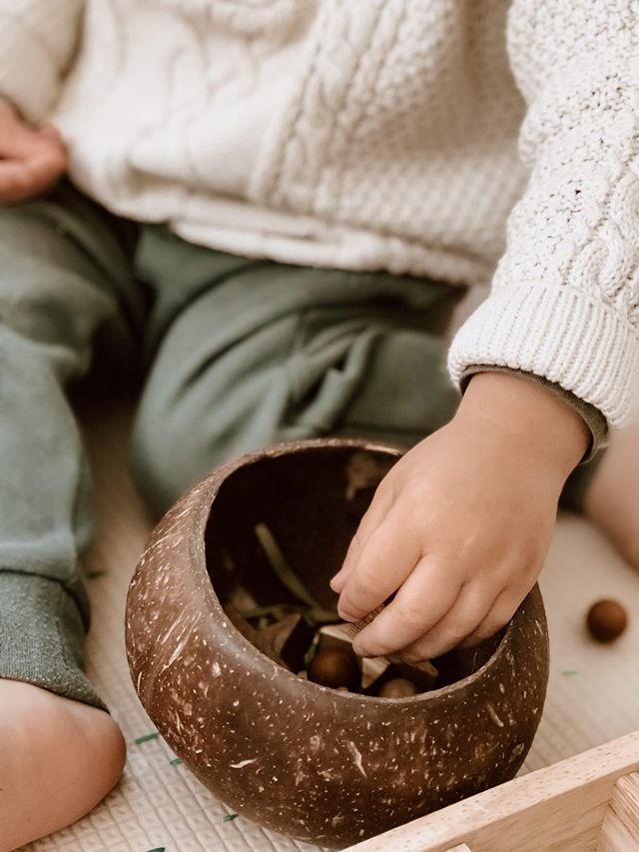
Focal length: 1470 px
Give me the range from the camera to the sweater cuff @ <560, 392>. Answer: approximately 49.4 cm
